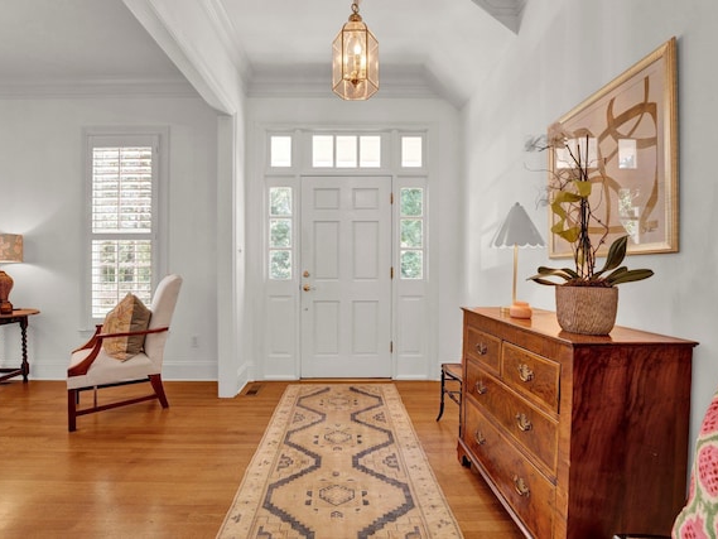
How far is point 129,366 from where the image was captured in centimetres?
334

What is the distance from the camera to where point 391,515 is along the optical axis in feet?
6.81

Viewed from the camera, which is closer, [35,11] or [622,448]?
[622,448]

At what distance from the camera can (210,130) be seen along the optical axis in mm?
4431

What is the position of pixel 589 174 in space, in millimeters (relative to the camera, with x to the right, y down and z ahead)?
(1090, -448, 2097)

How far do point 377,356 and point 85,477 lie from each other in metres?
2.73

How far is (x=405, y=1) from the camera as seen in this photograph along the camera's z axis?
3.24 m

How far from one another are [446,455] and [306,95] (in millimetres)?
3542

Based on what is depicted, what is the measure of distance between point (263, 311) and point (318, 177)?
4.84 feet

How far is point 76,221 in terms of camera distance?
14.4 ft

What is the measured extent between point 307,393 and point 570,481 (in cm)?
283

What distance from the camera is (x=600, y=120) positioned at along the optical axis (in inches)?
80.0

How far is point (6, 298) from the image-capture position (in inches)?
163

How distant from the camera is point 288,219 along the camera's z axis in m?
4.45

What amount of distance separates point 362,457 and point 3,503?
188 cm

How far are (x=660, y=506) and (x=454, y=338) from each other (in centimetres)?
302

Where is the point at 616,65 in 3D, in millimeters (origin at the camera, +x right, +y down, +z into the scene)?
(1127, -897, 1948)

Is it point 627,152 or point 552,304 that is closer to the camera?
point 627,152

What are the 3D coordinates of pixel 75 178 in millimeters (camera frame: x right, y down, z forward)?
(-2907, -930, 4404)

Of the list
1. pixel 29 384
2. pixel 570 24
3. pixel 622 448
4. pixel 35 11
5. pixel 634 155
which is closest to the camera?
pixel 622 448

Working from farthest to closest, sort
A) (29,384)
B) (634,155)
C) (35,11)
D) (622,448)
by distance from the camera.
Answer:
(29,384) > (35,11) > (634,155) > (622,448)

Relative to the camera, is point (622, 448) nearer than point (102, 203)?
Yes

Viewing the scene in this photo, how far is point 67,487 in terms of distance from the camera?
2.31m
